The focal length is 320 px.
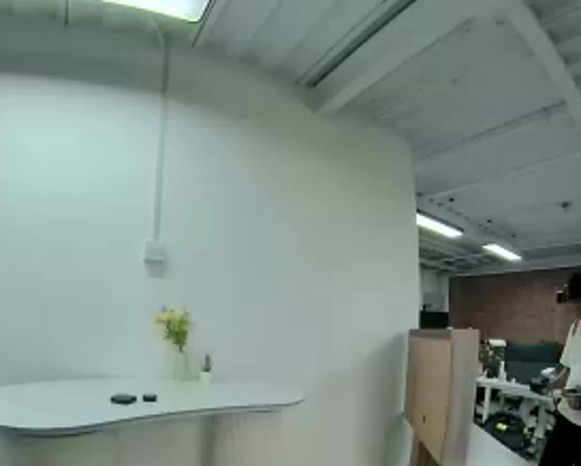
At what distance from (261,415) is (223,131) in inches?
54.96

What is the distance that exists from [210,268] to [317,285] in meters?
0.642

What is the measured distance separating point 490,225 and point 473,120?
240.2 cm

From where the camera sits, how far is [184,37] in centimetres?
172.8

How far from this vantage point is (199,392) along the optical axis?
106.3cm

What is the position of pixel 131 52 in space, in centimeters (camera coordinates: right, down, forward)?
(-76.9, -99.1, 152.3)

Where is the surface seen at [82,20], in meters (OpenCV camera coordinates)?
(-0.996, -1.191, 1.395)

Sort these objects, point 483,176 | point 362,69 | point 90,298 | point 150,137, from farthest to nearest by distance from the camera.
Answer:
point 483,176 → point 362,69 → point 150,137 → point 90,298

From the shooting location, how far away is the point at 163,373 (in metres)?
1.245

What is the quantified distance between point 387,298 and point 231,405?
1488 millimetres

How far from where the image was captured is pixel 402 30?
5.331ft

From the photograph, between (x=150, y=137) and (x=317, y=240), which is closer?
(x=150, y=137)

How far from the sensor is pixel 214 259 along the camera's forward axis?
4.967ft

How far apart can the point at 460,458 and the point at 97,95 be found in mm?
2380

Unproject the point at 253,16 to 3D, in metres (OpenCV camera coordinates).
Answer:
(-0.142, -1.136, 1.611)

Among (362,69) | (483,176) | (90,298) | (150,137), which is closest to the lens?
(90,298)

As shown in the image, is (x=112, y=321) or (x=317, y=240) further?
(x=317, y=240)

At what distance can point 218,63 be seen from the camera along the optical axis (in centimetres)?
181.4

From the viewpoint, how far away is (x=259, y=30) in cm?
171.1

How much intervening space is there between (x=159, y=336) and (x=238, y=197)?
802mm

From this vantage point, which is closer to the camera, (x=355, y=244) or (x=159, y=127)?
(x=159, y=127)

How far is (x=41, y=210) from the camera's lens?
3.656 feet

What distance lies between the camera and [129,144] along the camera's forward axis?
140.5 centimetres
